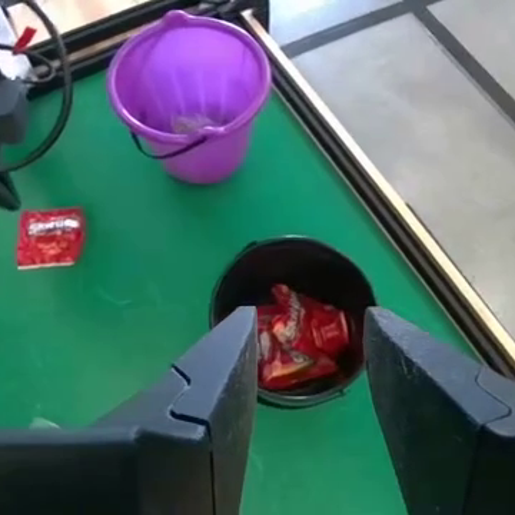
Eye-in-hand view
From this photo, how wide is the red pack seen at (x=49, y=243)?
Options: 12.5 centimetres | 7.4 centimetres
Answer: 7.4 centimetres
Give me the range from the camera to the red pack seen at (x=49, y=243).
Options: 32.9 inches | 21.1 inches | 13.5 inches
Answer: 21.1 inches
